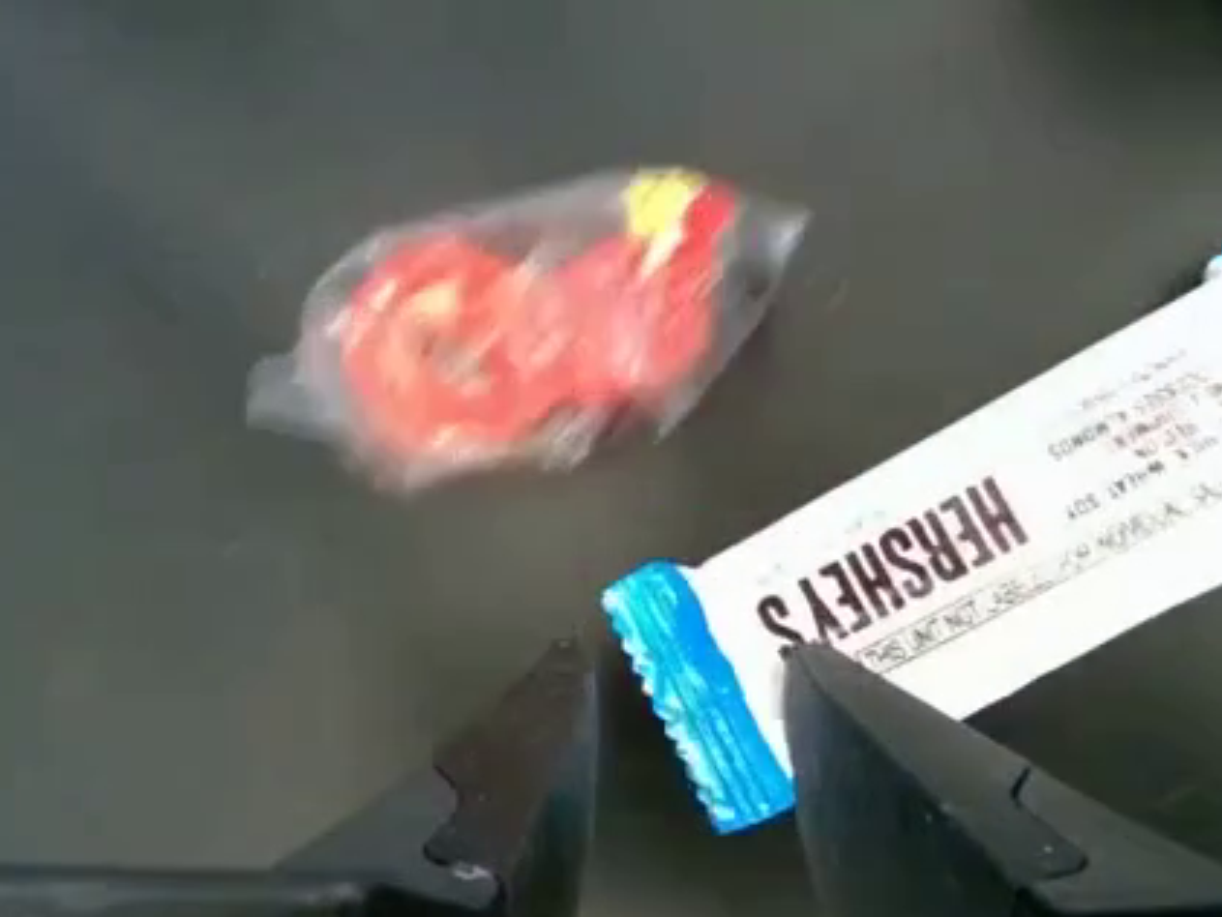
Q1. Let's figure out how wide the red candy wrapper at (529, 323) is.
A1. ~1.3 in

